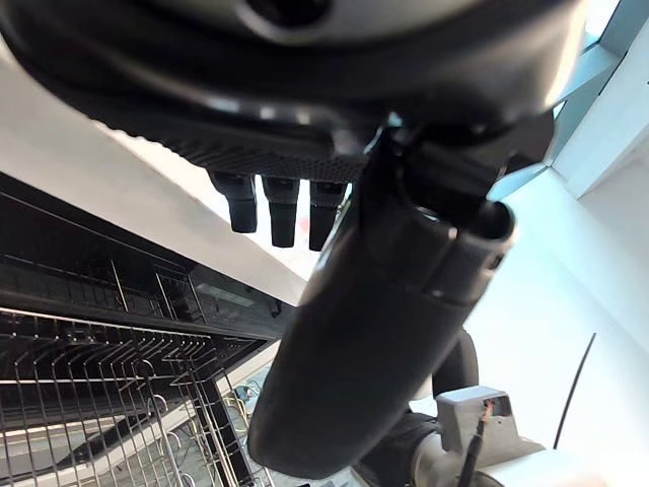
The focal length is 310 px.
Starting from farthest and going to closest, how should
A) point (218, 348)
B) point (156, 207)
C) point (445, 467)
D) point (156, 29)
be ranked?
point (218, 348) → point (445, 467) → point (156, 207) → point (156, 29)

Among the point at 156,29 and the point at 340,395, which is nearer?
the point at 156,29

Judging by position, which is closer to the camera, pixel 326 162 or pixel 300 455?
pixel 326 162

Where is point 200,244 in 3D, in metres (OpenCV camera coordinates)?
(-0.085, -0.006, 0.191)

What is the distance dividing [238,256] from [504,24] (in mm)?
208

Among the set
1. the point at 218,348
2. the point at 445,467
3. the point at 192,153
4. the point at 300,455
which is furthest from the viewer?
the point at 218,348

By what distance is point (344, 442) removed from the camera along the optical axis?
0.266 ft

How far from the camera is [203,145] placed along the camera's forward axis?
61mm

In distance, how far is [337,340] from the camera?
0.220 ft

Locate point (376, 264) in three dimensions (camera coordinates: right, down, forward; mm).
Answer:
(7, 2, 59)

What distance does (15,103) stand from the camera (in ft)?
0.31

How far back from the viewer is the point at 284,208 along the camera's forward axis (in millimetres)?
141

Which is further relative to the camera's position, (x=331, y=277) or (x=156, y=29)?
(x=331, y=277)

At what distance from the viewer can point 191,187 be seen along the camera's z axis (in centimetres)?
15.3

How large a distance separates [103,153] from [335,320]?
4.57 inches

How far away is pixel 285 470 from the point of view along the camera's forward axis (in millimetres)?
93

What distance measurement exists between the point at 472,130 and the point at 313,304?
4.6 centimetres

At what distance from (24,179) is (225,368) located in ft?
2.09

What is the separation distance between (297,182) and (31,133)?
0.09 m

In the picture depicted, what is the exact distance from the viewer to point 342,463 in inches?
3.41

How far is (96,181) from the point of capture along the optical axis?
0.13 meters

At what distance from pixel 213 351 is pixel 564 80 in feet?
2.30

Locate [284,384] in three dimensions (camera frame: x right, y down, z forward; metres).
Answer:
(-0.014, 0.033, 0.079)
